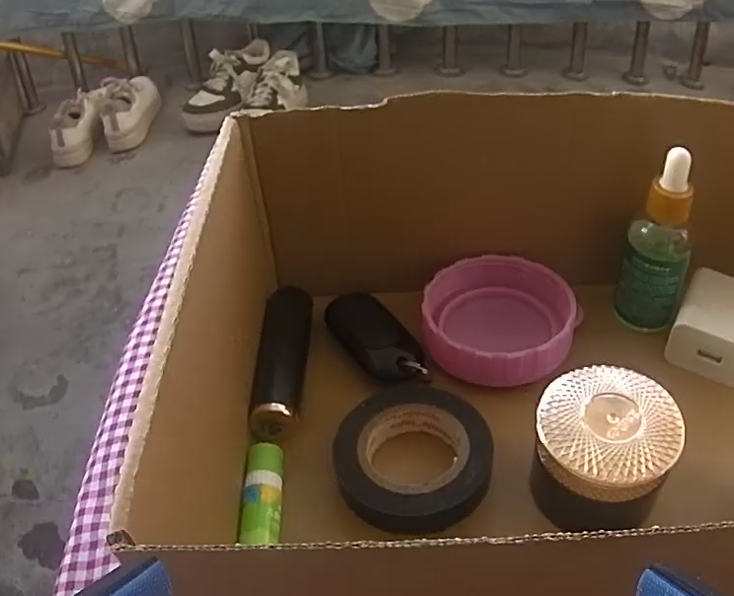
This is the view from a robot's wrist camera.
- As seen in the photo, which lies farther from the camera: the spot at pixel (552, 97) or the spot at pixel (301, 37)?
- the spot at pixel (301, 37)
- As seen in the photo, which lies farther from the camera: the spot at pixel (690, 0) or the spot at pixel (32, 85)?
- the spot at pixel (32, 85)
- As seen in the photo, which lies farther from the camera: the spot at pixel (705, 341) or the spot at pixel (156, 218)?
- the spot at pixel (156, 218)
